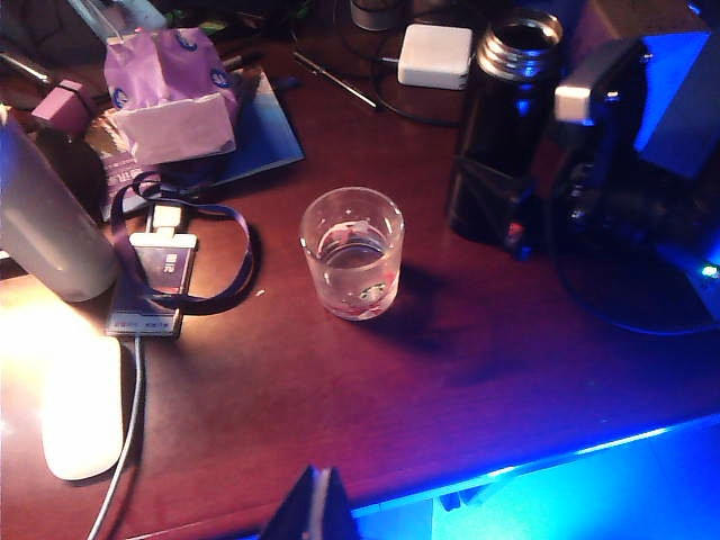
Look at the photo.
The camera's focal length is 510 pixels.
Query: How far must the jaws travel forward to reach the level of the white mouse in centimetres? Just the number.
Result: 24.0
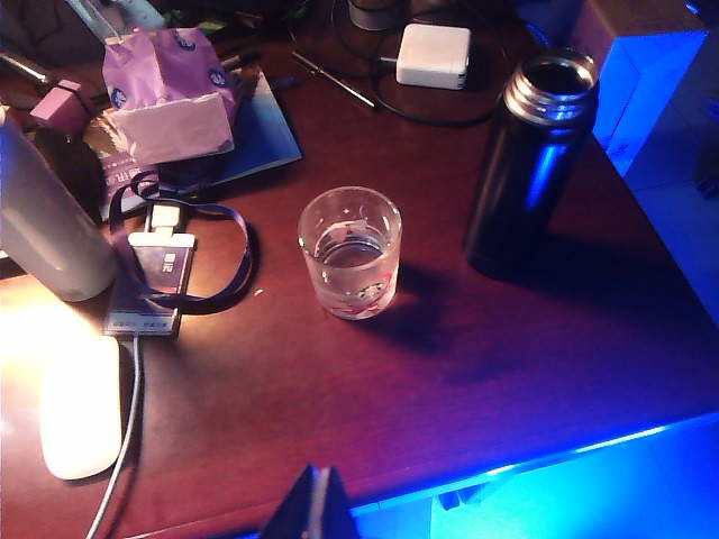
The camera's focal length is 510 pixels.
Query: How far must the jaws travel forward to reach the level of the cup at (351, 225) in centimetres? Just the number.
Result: 32.7
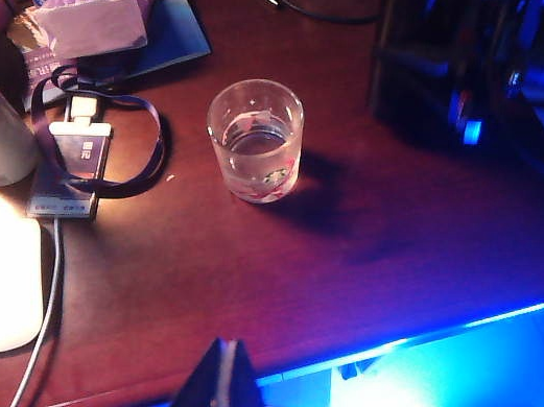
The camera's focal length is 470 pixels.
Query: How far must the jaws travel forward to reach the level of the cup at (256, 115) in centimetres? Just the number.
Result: 32.6
